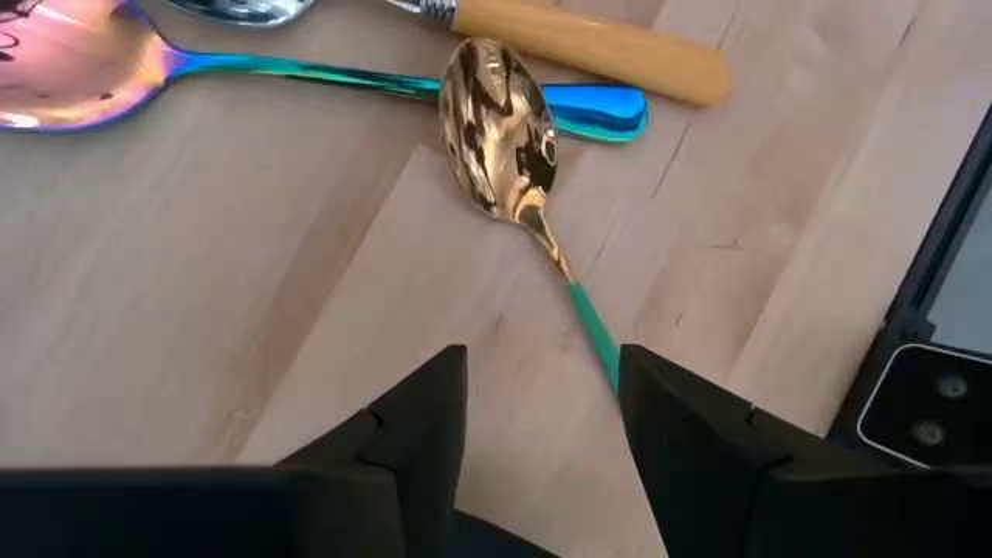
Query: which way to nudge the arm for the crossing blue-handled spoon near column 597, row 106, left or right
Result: Right, that's it.
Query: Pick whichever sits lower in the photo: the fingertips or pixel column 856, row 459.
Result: In the photo, pixel column 856, row 459 appears lower than the fingertips.
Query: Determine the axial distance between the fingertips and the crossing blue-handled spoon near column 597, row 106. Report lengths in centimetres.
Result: Close to 7.5 cm.
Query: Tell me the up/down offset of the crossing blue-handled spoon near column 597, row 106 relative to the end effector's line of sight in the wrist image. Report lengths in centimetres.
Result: About 5.4 cm up.
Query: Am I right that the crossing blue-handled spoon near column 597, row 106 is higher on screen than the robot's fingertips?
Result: Yes.
